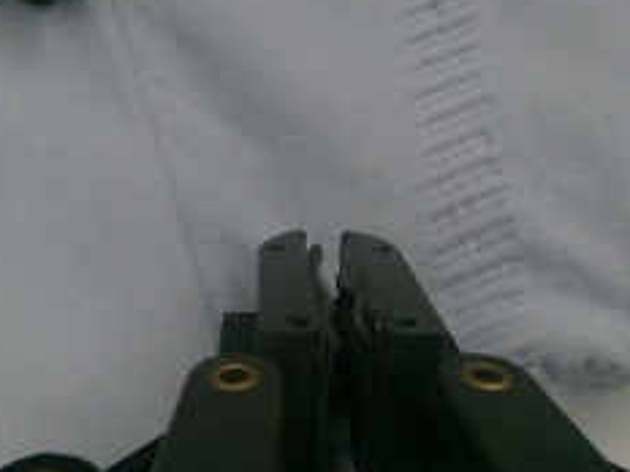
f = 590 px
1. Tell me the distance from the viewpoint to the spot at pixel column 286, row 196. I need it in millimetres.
Close to 112 millimetres.
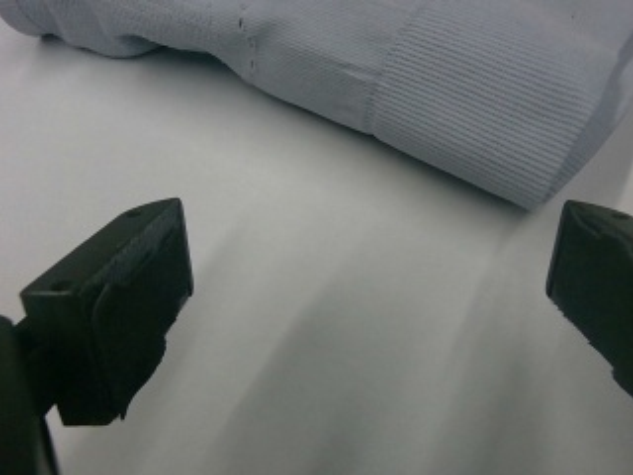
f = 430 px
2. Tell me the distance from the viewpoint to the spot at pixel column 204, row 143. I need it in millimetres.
Close to 171 millimetres.
